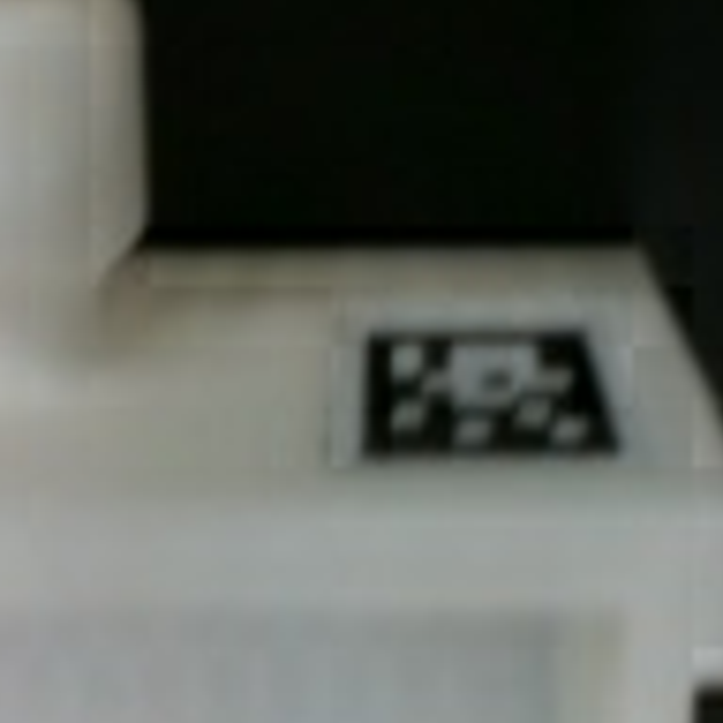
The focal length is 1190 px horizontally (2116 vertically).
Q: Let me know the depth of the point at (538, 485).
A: about 0.086 m
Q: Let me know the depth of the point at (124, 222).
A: about 0.098 m
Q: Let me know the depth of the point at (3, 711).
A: about 0.129 m
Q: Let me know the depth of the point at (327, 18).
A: about 0.119 m
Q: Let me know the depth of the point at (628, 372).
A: about 0.101 m
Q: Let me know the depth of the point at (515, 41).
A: about 0.119 m
